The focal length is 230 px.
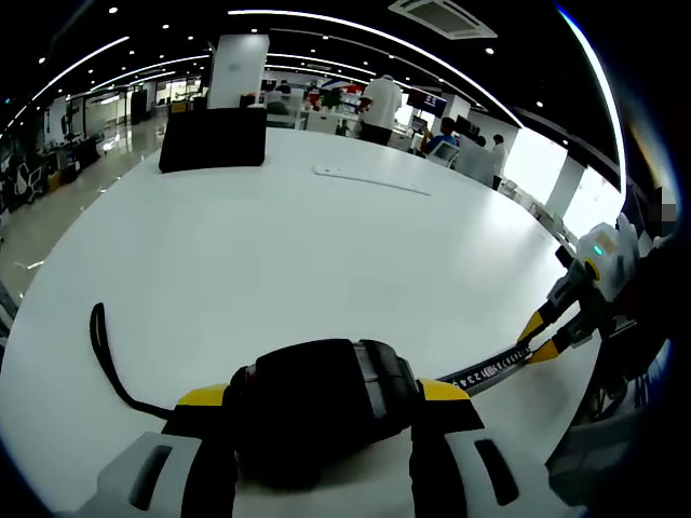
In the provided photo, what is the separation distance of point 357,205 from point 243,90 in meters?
5.265

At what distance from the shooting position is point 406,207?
1.284 ft

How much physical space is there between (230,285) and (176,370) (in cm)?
8.9

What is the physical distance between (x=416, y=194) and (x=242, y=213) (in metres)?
0.369

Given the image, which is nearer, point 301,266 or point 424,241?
point 301,266

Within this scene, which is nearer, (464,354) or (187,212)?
(464,354)

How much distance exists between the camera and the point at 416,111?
4203mm

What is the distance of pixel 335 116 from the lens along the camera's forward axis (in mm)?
2791

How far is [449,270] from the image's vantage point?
27.5cm

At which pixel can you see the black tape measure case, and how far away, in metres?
(322, 416), 0.063 metres

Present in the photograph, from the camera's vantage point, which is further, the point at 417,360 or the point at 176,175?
the point at 176,175

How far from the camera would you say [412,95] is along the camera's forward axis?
3.750 meters

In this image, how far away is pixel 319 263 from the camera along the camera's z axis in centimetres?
23.0

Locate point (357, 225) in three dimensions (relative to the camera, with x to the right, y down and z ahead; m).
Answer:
(0.034, -0.065, 0.303)

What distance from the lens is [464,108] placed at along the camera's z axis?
14.578 ft

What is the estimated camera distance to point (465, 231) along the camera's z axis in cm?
38.9

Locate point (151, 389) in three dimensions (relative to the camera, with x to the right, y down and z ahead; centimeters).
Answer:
(-12.5, 8.0, 10.5)

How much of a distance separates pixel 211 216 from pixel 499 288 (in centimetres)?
41.3
